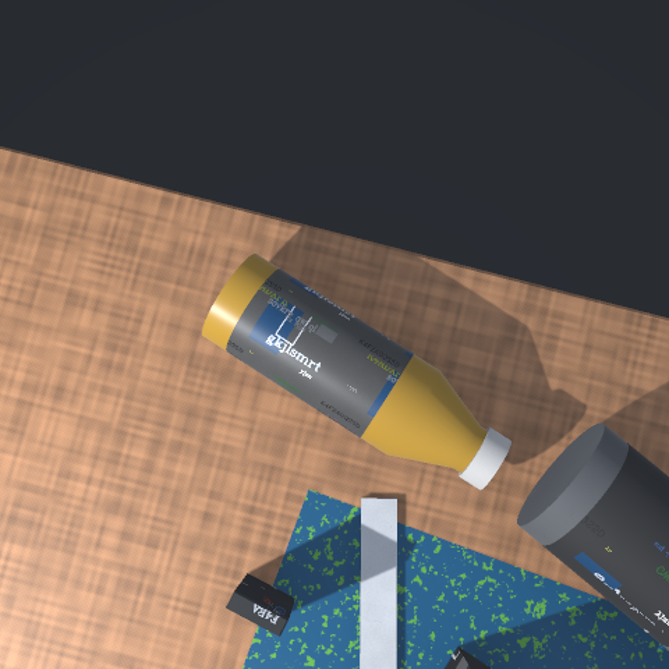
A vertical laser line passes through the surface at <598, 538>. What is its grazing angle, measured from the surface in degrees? 61
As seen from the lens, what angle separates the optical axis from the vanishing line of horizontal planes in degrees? 83
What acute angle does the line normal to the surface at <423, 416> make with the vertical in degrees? 20
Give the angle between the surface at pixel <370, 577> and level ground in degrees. 0
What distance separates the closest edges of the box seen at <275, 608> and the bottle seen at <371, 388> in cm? 9.0
